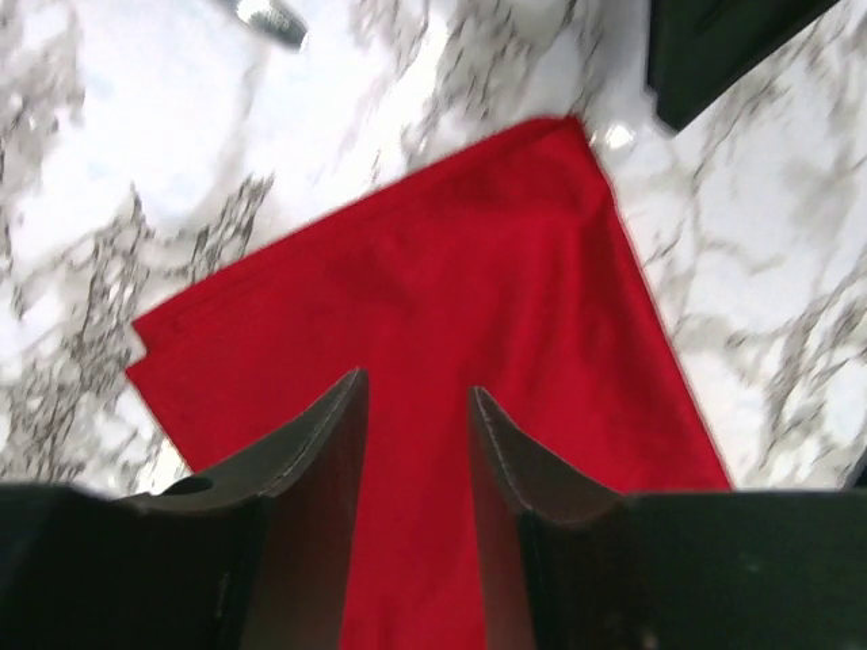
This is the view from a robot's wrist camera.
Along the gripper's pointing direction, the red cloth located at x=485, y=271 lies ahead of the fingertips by 4.2 inches.
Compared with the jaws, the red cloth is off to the right.
